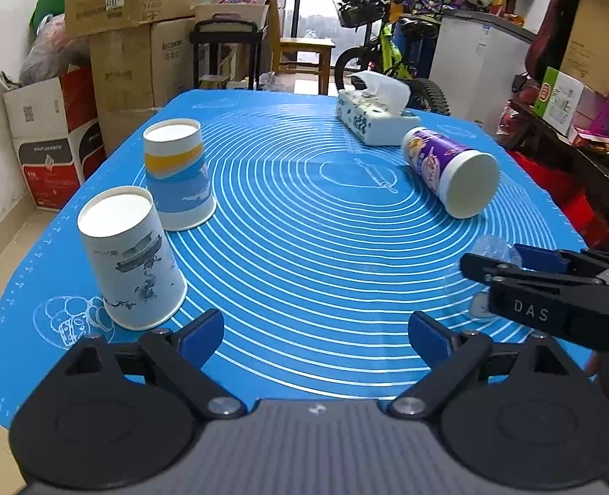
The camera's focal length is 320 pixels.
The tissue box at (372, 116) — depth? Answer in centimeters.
40.7 cm.

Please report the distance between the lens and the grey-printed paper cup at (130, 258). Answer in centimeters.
16.0 cm.

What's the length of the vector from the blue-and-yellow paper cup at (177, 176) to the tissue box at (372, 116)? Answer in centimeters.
28.7 cm.

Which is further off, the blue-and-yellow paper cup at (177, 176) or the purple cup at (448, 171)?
The purple cup.

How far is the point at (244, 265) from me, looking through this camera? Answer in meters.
0.247 m.

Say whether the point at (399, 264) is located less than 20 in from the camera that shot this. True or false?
True.

